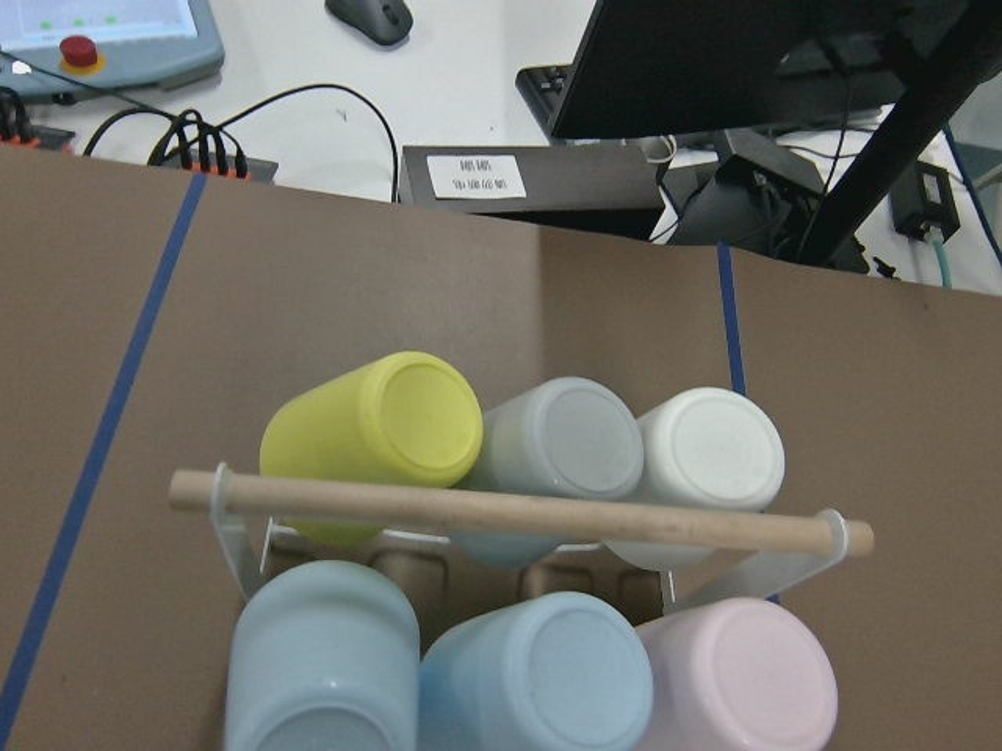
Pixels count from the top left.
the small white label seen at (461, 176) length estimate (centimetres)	8
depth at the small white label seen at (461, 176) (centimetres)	61
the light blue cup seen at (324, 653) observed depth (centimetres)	24
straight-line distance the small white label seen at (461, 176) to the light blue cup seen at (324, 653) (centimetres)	46
